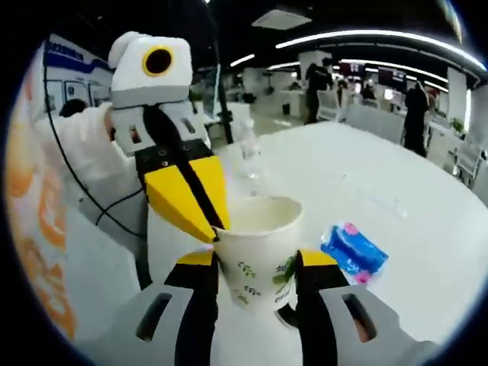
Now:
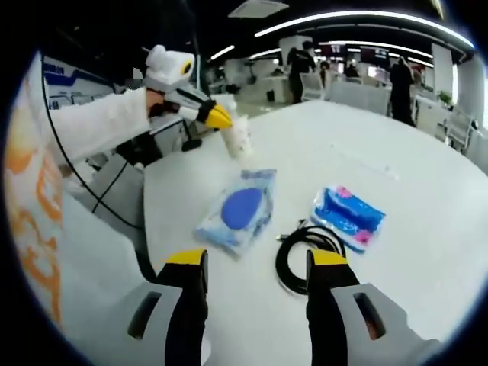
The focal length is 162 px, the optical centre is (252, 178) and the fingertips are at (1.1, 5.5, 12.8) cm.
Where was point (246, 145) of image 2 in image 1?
[257, 165]
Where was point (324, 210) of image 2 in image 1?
[329, 247]
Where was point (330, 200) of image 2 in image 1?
[337, 237]
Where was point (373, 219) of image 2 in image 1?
[375, 261]
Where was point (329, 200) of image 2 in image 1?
[335, 237]
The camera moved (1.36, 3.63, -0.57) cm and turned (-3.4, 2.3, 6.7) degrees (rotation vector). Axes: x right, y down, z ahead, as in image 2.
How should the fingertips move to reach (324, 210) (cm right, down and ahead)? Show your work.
Same point in image 1: (329, 247)
Lens distortion: too large to triangulate
Depth by eye ≈ 27.8 cm
Right of the camera ≈ 13.4 cm
Down from the camera ≈ 6.1 cm
From the fingertips = (right, down, depth) − fingertips = (13.4, 6.1, 27.8) − (1.1, 5.5, 12.8) = (12.3, 0.6, 15.0) cm
Would the fingertips close on that exact spot? no
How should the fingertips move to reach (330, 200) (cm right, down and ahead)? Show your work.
Same point in image 1: (337, 237)
Lens distortion: too large to triangulate
Depth by eye ≈ 27.5 cm
Right of the camera ≈ 14.5 cm
Down from the camera ≈ 4.1 cm
From the fingertips = (right, down, depth) − fingertips = (14.5, 4.1, 27.5) − (1.1, 5.5, 12.8) = (13.4, -1.4, 14.7) cm
Would the fingertips close on that exact spot? no
